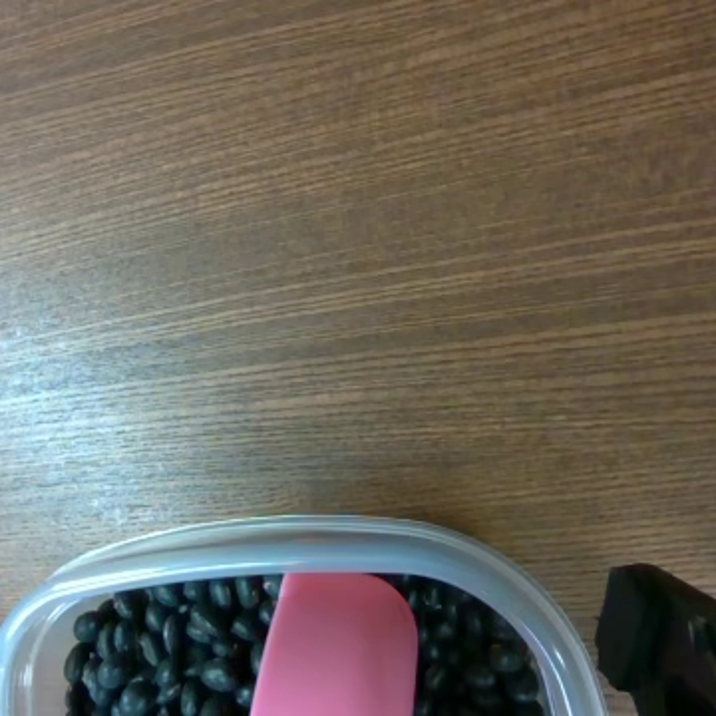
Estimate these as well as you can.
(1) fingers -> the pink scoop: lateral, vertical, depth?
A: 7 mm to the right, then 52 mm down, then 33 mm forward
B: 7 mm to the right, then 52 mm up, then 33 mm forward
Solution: A
